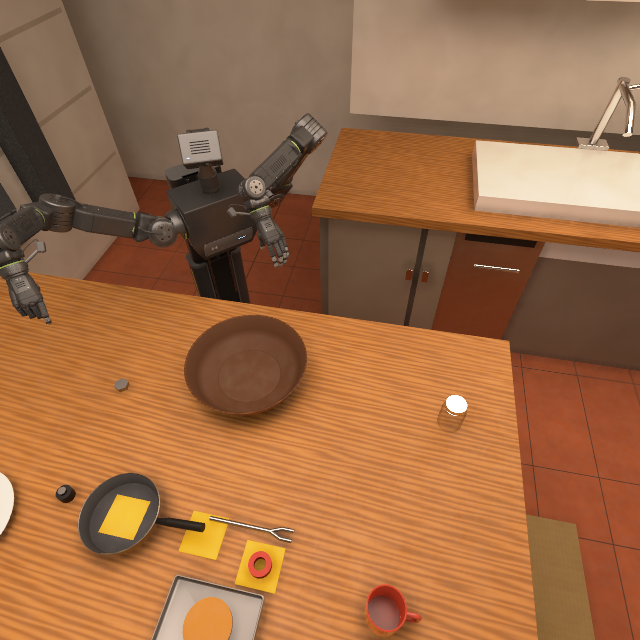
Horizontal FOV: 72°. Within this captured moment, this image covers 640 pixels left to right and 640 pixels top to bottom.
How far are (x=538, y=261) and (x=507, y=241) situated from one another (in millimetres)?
226

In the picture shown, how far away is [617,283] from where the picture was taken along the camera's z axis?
2.120 m

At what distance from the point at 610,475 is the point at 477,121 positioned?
2.015m

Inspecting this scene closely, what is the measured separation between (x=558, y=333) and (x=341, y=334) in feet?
4.982

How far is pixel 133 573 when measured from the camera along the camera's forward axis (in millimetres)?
1070

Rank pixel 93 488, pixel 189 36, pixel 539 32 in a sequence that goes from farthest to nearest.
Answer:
pixel 189 36 → pixel 539 32 → pixel 93 488

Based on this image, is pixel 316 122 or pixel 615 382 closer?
pixel 316 122

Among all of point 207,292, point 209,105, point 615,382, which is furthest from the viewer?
point 209,105

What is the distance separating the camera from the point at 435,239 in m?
2.116

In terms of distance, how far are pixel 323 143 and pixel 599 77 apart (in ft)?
5.882

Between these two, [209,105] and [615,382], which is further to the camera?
[209,105]

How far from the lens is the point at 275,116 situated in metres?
3.306

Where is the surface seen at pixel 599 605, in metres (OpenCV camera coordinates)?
(1.123, 1.147, 1.781)

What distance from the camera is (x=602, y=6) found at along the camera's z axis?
2.089 m

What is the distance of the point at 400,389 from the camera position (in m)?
1.403

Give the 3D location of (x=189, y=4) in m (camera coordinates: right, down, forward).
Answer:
(-0.845, -2.043, 2.869)

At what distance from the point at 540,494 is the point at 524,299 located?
95.4cm

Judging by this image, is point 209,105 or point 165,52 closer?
point 165,52

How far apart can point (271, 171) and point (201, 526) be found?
972 millimetres

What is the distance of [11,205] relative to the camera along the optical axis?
2285mm

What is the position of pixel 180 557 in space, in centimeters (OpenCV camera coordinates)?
(-34.4, 58.5, 109.2)

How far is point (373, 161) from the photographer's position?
2.338m

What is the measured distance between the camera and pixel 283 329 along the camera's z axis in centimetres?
148.2
